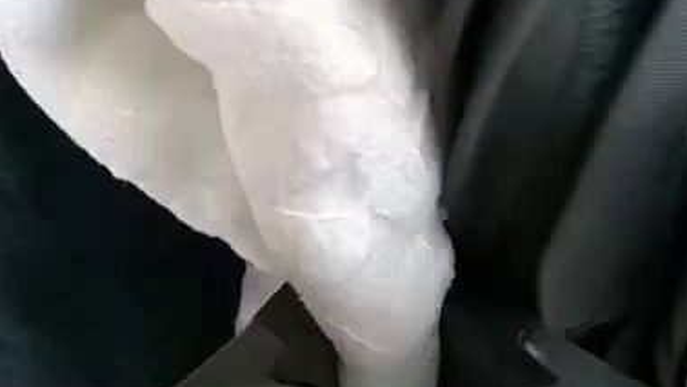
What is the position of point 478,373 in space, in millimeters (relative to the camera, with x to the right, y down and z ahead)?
(15, 20, 67)

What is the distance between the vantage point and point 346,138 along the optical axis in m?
0.076

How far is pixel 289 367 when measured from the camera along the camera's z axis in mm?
64

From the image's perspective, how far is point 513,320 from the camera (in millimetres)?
76

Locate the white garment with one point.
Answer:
[280,153]

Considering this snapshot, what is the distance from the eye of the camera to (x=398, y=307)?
0.254 feet

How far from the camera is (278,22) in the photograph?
2.89 inches

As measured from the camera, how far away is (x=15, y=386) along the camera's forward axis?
16.2cm

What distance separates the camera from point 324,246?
0.075m

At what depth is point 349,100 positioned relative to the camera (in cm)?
7.5
